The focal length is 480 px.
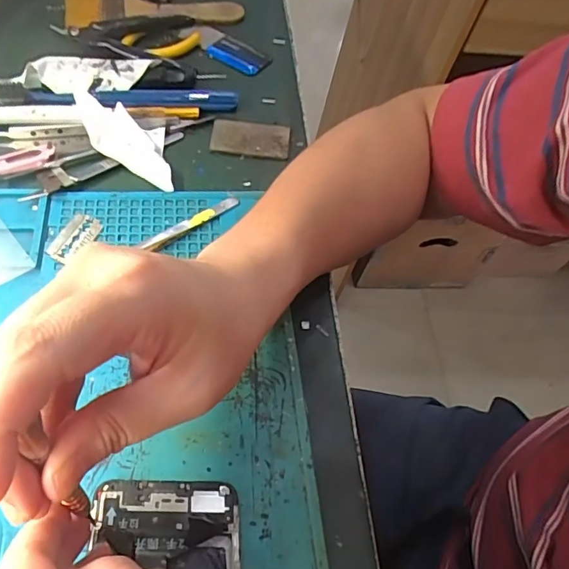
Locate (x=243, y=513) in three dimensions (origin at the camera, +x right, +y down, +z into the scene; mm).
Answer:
(-20, 116, 230)

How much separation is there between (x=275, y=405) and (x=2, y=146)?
29.1cm

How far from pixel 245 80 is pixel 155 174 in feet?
0.456

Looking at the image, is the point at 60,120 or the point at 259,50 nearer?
the point at 60,120

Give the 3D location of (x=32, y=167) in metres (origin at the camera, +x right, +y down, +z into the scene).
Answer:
(-0.184, -0.084, 0.342)

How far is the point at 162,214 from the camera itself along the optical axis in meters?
0.342

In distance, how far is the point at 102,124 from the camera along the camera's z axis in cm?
36.8

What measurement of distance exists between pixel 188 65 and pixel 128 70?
52mm

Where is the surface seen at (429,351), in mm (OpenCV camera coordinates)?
(339, 173, 1241)

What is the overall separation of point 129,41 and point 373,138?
0.831ft

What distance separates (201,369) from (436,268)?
126.0 centimetres

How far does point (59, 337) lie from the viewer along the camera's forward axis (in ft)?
0.396

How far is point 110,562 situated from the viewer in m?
0.142

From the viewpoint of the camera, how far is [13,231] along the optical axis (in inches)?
12.01

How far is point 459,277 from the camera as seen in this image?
138.1cm

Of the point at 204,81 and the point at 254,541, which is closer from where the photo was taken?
the point at 254,541

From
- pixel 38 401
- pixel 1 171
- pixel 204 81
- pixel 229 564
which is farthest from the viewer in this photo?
pixel 204 81

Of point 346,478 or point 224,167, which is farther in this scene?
point 224,167

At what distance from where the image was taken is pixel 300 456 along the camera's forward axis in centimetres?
25.4

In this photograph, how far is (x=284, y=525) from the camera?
0.231 meters

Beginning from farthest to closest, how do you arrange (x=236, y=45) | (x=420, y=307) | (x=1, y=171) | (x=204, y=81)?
(x=420, y=307) → (x=236, y=45) → (x=204, y=81) → (x=1, y=171)

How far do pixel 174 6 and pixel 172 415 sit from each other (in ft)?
1.429

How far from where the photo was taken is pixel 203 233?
0.336 meters
